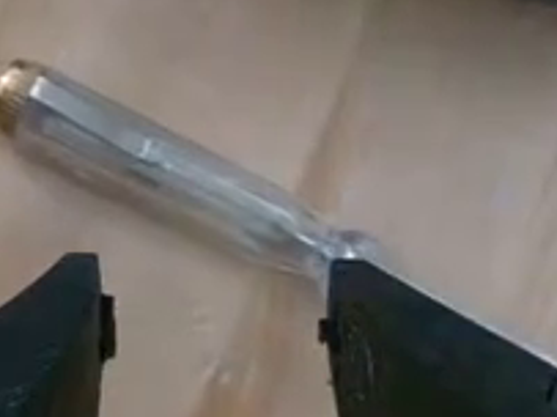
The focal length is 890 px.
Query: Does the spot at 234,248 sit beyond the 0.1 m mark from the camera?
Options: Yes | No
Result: Yes
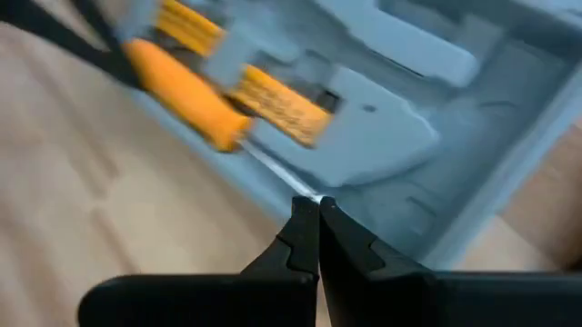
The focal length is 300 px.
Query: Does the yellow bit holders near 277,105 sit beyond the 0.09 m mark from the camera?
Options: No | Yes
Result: Yes
